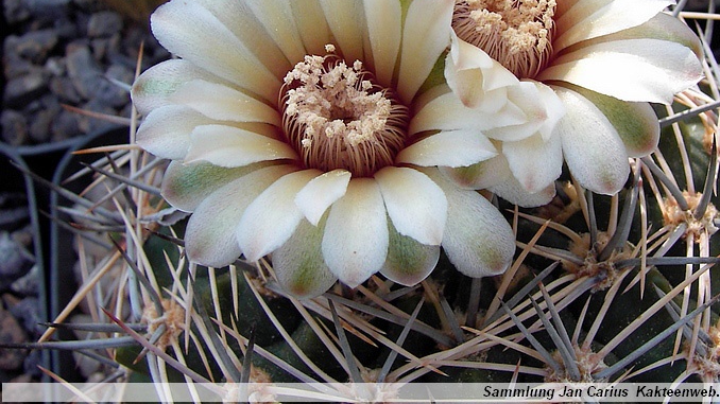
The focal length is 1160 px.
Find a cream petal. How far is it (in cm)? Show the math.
Position in the image: (630, 69)
Opposite edges: (543, 71), (700, 69)
Size in pixels = sqrt((700 - 543)^2 + (71 - 69)^2) = 157 px
Physical size: about 2.1 cm
Distance = focal length * physical size / size in pixels = 1160 * 2.1 / 157 = 15.5 cm
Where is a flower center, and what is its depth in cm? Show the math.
Position in the image: (341, 116)
Opposite edges: (287, 73), (394, 157)
Size in pixels = sqrt((394 - 287)^2 + (157 - 73)^2) = 136 px
Physical size: about 1.9 cm
Distance = focal length * physical size / size in pixels = 1160 * 1.9 / 136 = 16.2 cm
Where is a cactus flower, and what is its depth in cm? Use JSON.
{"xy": [314, 117], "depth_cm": 16.1}
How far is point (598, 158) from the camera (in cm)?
14.9
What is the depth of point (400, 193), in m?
0.149
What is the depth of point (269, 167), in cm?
16.0
